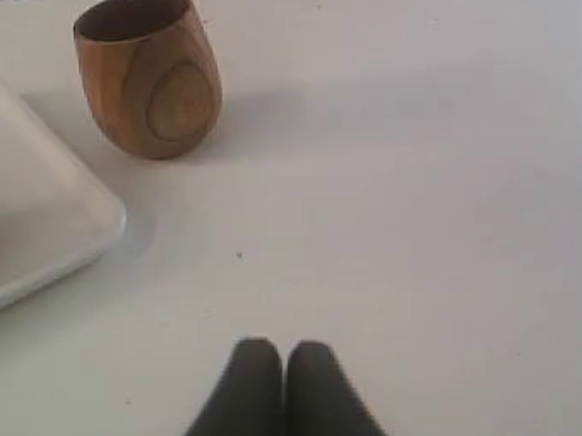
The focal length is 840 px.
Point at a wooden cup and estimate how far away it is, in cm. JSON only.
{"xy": [149, 74], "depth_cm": 47.0}
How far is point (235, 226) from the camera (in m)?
0.43
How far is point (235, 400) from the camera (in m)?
0.10
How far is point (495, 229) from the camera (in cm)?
39.5
